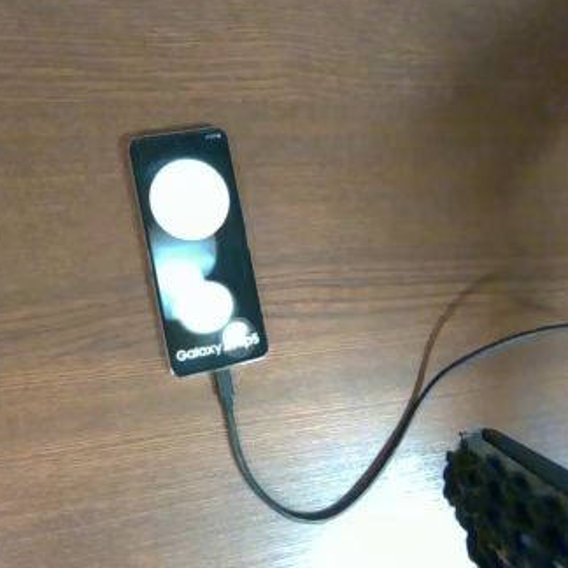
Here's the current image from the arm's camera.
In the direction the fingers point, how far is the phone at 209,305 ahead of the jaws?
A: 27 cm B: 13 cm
A: 27 cm
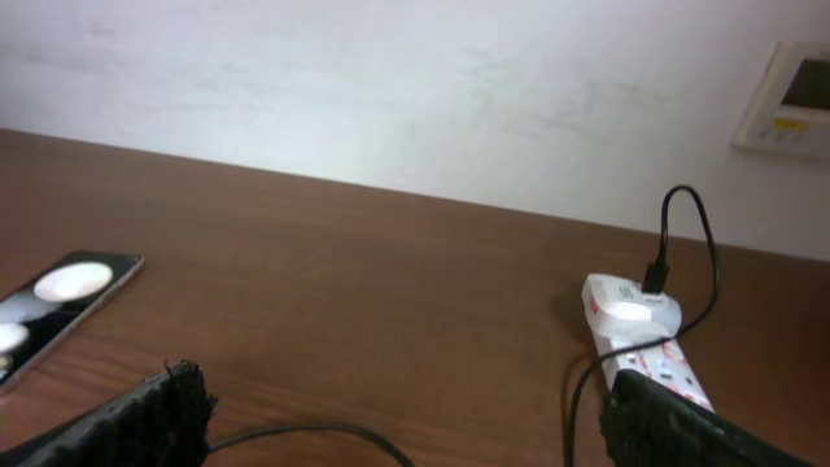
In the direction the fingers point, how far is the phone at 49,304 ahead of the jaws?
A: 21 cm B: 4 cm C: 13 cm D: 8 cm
A: 21 cm
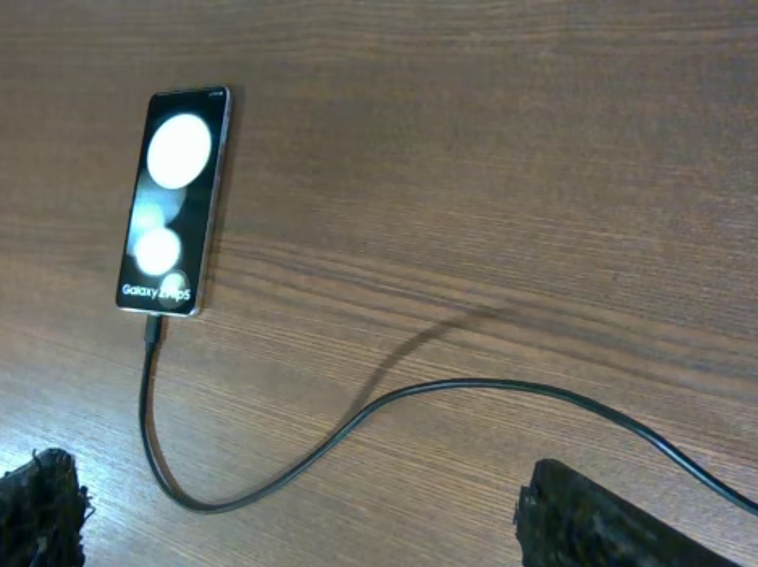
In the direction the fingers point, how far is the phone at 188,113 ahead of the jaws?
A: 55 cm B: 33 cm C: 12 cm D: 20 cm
B: 33 cm
